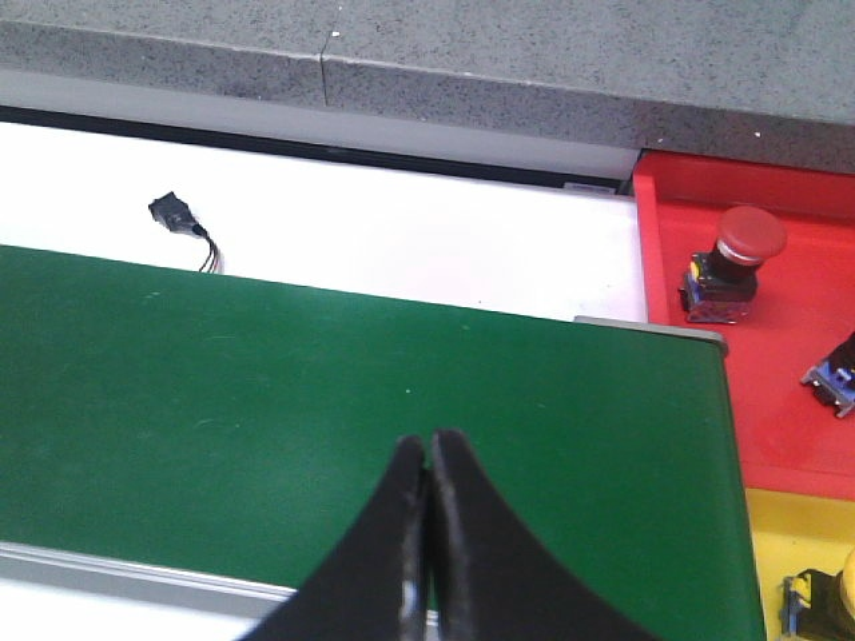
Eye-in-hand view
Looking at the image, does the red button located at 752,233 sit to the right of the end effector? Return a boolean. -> true
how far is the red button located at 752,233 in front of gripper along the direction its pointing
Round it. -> 26 centimetres
